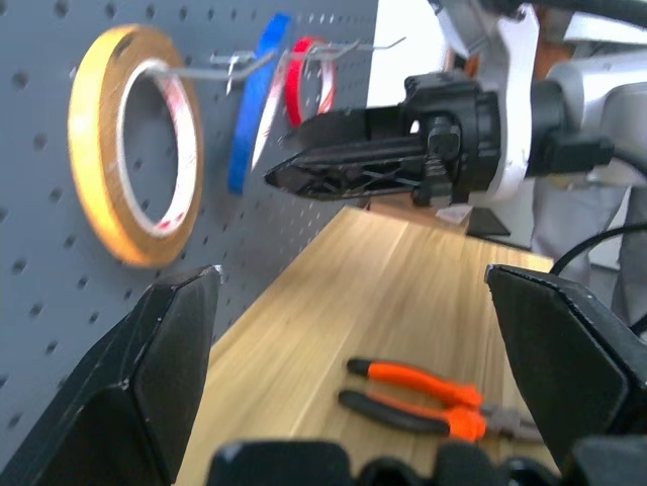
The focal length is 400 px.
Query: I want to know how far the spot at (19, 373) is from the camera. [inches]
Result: 7.1in
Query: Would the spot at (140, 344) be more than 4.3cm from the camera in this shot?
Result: Yes
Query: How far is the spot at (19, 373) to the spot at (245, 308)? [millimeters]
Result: 205mm
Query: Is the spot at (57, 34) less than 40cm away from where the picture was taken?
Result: Yes
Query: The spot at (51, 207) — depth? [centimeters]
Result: 17.4cm
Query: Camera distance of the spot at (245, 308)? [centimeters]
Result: 37.5cm
